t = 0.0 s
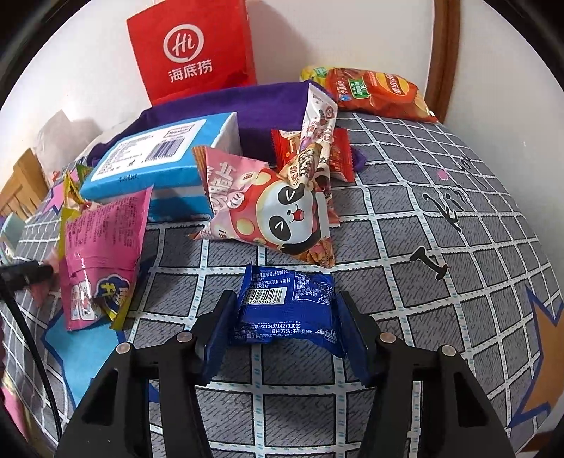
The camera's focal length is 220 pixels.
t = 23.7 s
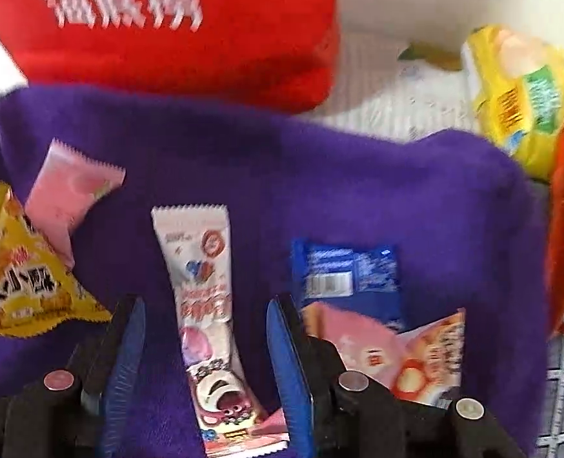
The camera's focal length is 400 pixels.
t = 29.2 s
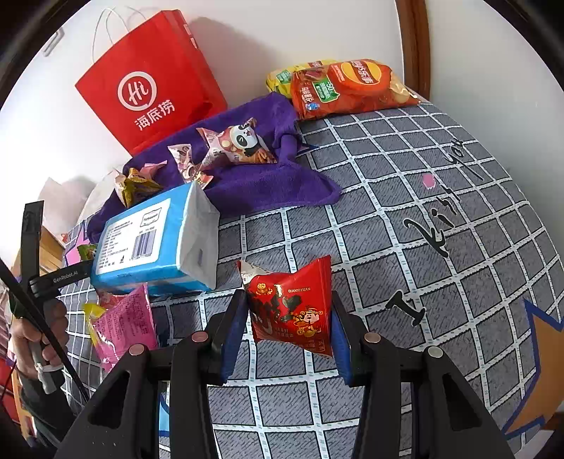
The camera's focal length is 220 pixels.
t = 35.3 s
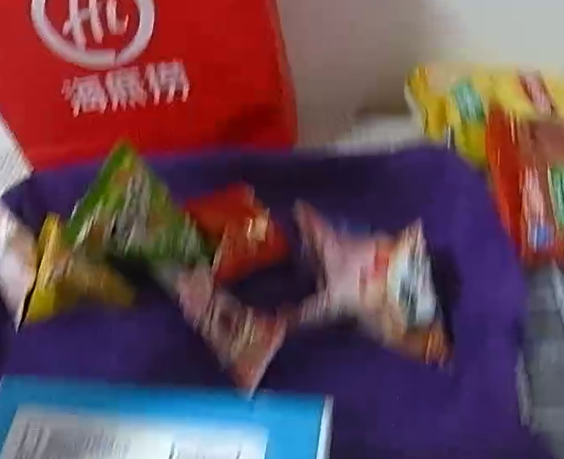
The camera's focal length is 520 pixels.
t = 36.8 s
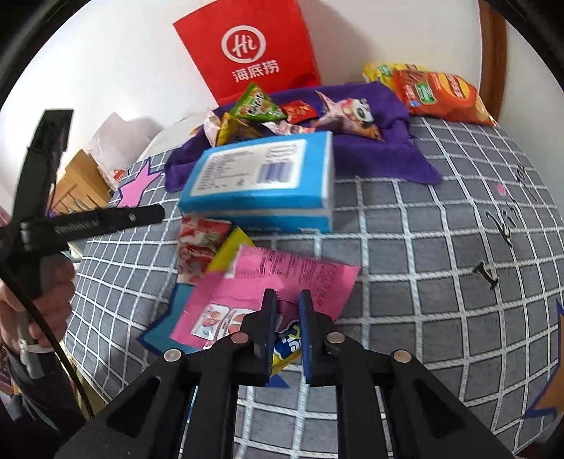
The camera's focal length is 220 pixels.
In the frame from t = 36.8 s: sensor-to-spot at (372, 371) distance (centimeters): 6
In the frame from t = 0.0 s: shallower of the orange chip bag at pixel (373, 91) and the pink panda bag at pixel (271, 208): pink panda bag
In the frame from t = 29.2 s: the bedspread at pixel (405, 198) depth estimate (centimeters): 18
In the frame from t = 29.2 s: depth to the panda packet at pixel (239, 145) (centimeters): 23
